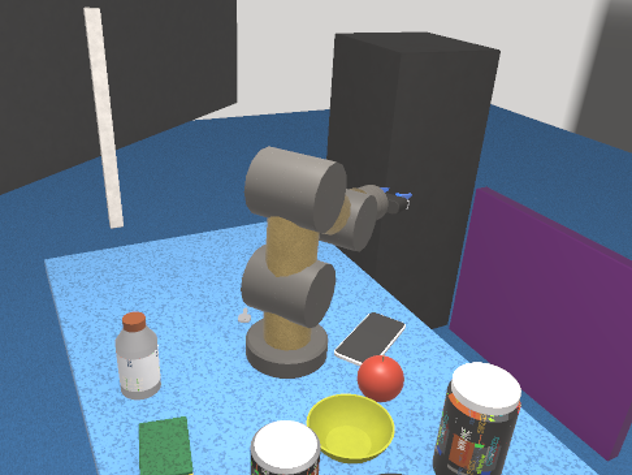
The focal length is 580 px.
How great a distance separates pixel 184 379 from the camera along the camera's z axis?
85.3 centimetres

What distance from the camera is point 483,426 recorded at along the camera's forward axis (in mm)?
639

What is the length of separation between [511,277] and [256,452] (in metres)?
1.773

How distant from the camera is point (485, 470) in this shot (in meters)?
0.669

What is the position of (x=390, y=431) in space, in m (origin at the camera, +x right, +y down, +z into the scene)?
(0.095, 0.247, 0.740)

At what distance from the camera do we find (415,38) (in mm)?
2206

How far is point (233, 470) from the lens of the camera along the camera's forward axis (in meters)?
0.710

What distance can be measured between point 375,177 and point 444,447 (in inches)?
59.81

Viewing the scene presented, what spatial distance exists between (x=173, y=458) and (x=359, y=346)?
13.98 inches

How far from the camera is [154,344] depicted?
2.596 feet

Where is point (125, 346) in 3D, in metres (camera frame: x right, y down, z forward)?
(-0.253, 0.145, 0.775)

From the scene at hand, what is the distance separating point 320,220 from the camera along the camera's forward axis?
0.773 m

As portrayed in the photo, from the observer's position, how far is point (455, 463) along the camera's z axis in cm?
67.7

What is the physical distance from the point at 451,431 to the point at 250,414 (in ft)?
0.915

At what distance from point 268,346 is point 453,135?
1.480 meters

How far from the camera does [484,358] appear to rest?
2.392 metres

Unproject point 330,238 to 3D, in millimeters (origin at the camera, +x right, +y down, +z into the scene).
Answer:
(25, 2, 962)

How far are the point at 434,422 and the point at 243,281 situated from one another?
33.2 centimetres
